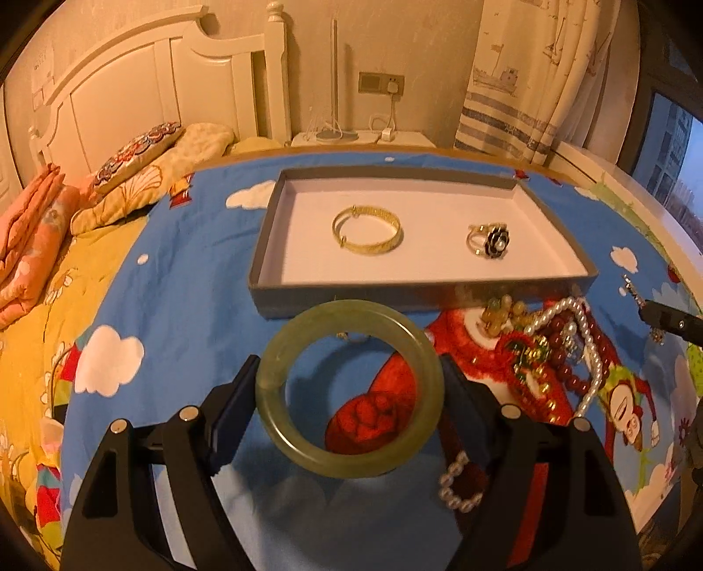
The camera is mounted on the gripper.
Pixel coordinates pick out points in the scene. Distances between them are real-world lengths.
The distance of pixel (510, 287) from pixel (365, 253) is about 11.3 cm.
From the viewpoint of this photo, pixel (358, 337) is 16.8 cm away.
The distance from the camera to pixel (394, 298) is 16.4 cm.
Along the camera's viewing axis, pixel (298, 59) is 70.5 cm out.
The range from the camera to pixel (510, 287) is 16.6 cm.
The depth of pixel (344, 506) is 10.1 cm.
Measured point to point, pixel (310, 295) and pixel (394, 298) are 5.1 cm apart.
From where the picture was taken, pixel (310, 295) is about 15.7 cm away.
